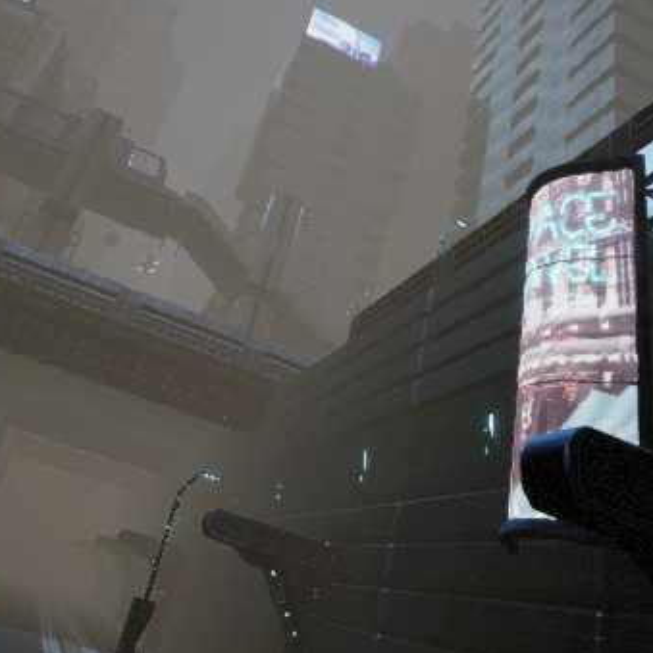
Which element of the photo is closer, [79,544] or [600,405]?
[600,405]

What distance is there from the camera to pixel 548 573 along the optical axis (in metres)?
10.1

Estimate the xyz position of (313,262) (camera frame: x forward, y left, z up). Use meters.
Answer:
(62.83, 1.57, 6.68)

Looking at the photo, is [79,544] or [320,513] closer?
[320,513]

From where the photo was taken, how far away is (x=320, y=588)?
1641 cm

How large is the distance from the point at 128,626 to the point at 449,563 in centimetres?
738

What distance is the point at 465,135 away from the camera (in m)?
55.8

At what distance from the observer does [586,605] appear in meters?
9.53

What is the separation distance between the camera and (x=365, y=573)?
49.8 ft

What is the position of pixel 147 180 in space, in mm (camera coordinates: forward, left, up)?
(43152, 13023, 10659)

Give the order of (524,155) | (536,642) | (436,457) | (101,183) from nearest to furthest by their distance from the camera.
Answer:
(536,642) → (436,457) → (101,183) → (524,155)

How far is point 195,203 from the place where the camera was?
44316mm

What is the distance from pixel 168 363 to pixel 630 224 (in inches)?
795

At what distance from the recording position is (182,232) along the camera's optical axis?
155ft

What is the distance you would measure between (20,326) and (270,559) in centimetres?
1543

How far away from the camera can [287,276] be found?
60365 mm

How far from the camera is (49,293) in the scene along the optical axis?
967 inches

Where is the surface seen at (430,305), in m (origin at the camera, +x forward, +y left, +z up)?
(17.29, -2.82, 0.64)

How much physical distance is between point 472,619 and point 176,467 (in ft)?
120

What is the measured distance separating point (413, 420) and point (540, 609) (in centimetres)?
655

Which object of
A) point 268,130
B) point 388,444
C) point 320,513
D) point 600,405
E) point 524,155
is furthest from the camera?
point 268,130

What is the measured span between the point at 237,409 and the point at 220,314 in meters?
29.4

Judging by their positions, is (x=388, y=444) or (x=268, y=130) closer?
(x=388, y=444)
